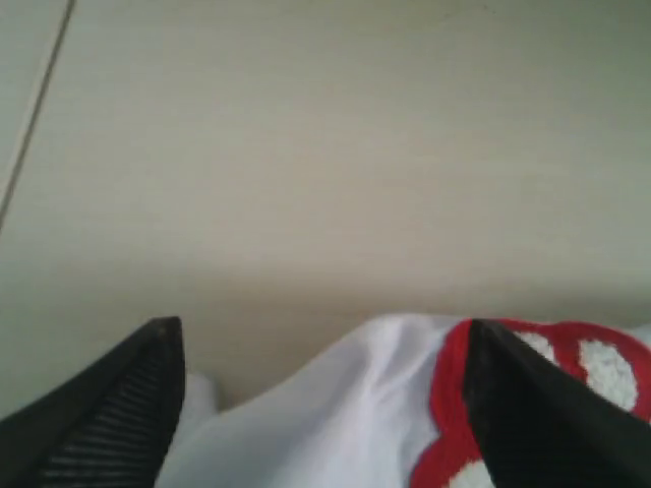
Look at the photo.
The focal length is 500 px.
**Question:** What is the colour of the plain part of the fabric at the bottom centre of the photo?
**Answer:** The plain part of the fabric is white.

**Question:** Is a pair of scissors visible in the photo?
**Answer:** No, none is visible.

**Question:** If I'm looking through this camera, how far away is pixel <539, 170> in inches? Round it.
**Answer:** 8

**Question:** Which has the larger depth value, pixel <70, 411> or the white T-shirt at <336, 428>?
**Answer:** white T-shirt at <336, 428>

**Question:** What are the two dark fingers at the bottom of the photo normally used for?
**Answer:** They are normally used for gripping and holding objects.

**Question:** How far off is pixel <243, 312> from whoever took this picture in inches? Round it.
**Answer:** 8

